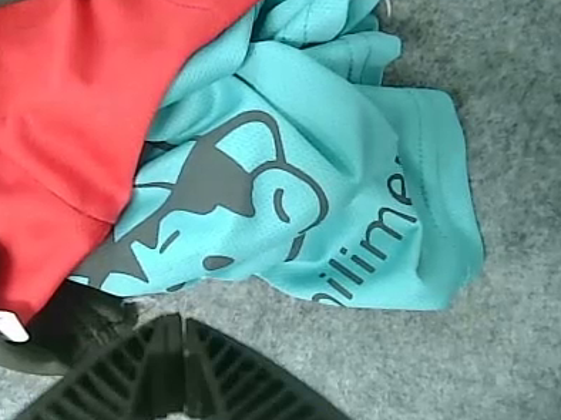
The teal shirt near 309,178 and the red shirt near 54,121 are 0.081 m apart.
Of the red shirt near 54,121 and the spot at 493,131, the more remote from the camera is the spot at 493,131.
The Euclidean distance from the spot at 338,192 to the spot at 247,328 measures 0.083 m.
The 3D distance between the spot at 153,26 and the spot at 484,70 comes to 0.121 m.
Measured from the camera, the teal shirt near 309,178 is 0.197 m away.
